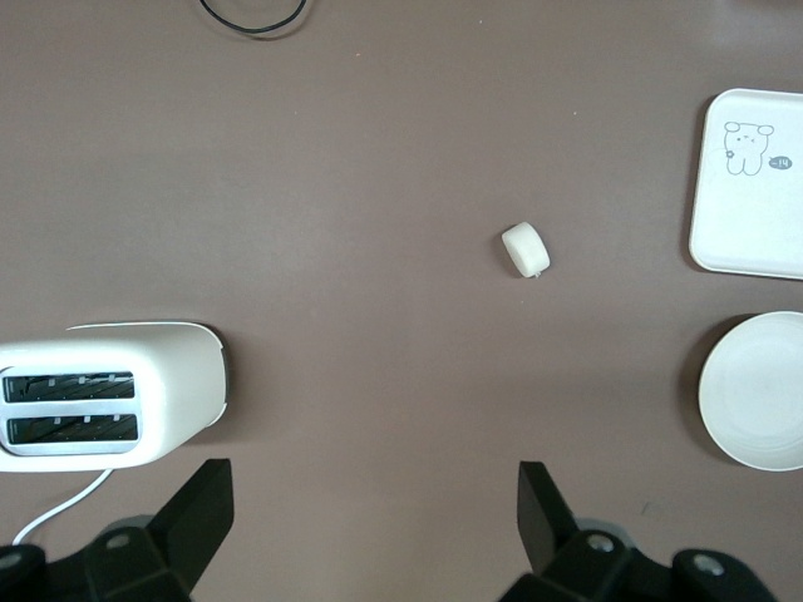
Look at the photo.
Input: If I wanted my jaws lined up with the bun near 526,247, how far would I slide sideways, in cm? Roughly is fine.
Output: 15 cm to the right.
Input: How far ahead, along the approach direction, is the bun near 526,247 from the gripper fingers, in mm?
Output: ~411 mm.
